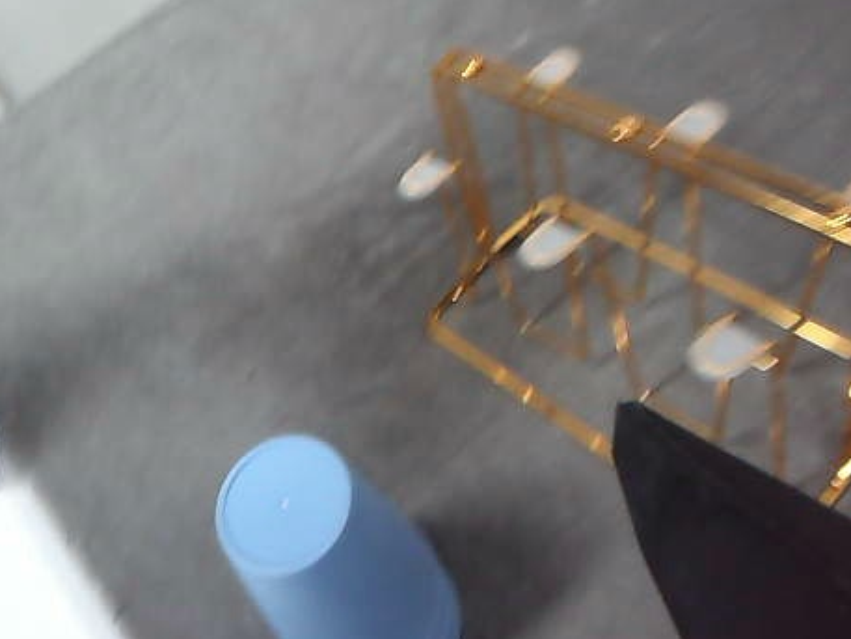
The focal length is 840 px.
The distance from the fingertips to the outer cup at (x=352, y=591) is 24.9 centimeters.
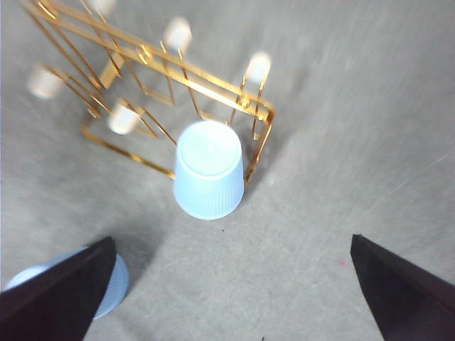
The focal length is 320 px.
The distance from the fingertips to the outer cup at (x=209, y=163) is 15.4 centimeters.
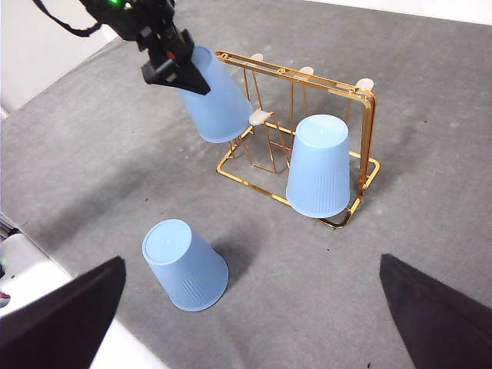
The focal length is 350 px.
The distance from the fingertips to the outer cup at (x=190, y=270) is 26.9 centimeters.
